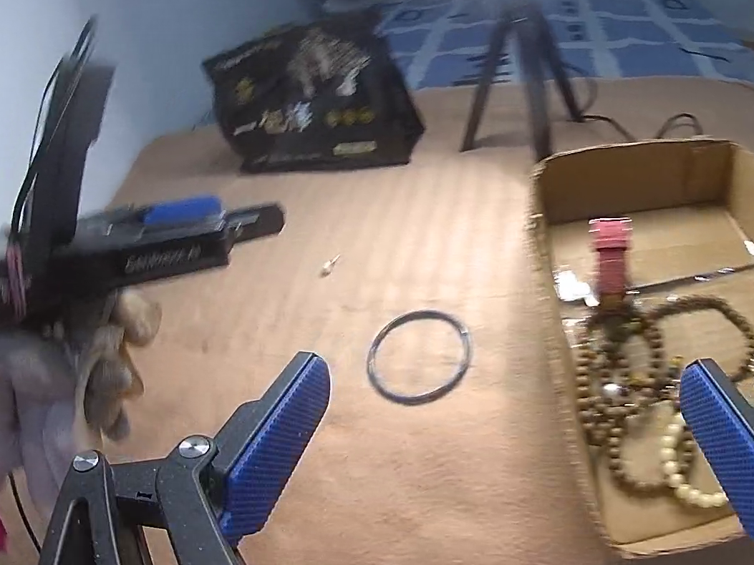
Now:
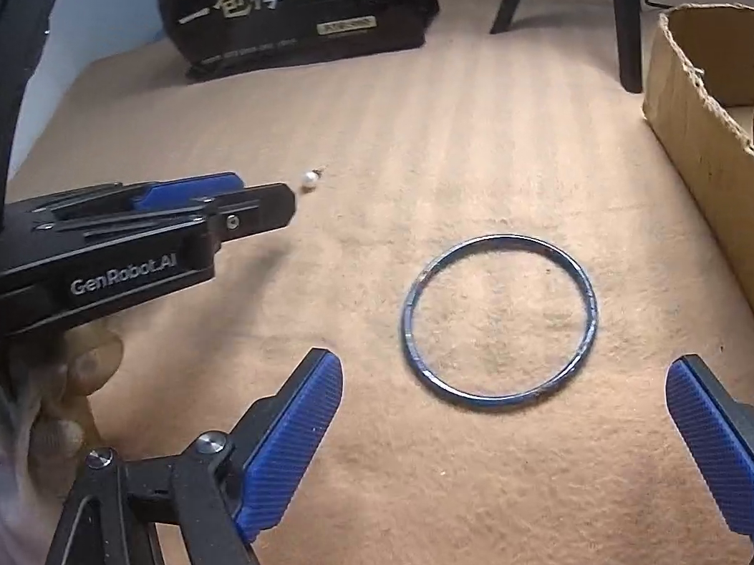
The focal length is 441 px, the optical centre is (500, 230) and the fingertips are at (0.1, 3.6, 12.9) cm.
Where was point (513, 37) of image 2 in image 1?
[473, 155]
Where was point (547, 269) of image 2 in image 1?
[450, 331]
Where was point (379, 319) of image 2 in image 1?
[358, 352]
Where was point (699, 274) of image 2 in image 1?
[539, 339]
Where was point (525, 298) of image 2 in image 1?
[434, 346]
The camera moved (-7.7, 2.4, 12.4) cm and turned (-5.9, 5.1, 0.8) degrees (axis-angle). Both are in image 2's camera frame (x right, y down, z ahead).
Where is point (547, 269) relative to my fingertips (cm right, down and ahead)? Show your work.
Match in image 1: (450, 331)
Lens distortion: small
Without the rotation = (450, 331) rotated by (5.9, -5.1, -0.8) degrees = (412, 286)
Disparity in x = 412 − 547 = -135 px
Pixels from centre = 412 − 500 = -88 px
Depth = (focal length × move right − pixels from centre × move ahead) ÷ disparity = (441 × (-7.7) − (-88) × 12.4) ÷ (-135) = (-3395.7 − (-1091.2)) ÷ (-135) = -2304.5 ÷ (-135) = 17.1 cm
Right of the camera = (x − centre x) × depth ÷ focal length = (547 − 500) × 17.1 ÷ 441 = 1.8 cm
Down from the camera = (y − centre y) × depth ÷ focal length = (269 − 230) × 17.1 ÷ 441 = 1.5 cm
From the fingertips = (right, down, depth) − fingertips = (1.8, 1.5, 17.1) − (0.1, 3.6, 12.9) = (1.7, -2.1, 4.2) cm
Would closing now pinch that exact spot? no
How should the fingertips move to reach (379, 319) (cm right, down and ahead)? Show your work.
Match in image 1: (358, 352)
Lens distortion: too large to triangulate
Depth by eye ≈ 15.8 cm
Right of the camera ≈ -4.5 cm
Down from the camera ≈ 3.3 cm
From the fingertips = (right, down, depth) − fingertips = (-4.5, 3.3, 15.8) − (0.1, 3.6, 12.9) = (-4.6, -0.3, 2.9) cm
Would closing now pinch that exact spot? no
